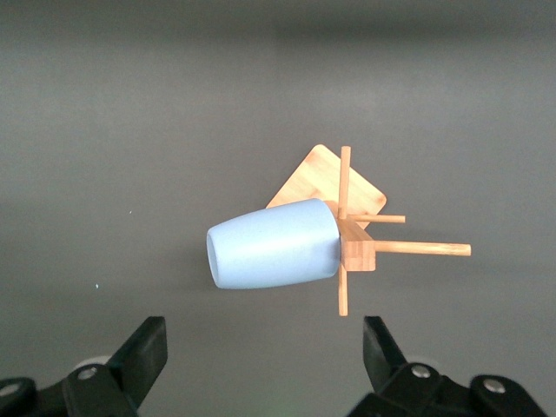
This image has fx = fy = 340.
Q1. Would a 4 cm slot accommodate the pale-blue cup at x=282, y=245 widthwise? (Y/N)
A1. N.

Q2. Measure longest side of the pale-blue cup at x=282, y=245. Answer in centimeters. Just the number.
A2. 11.5

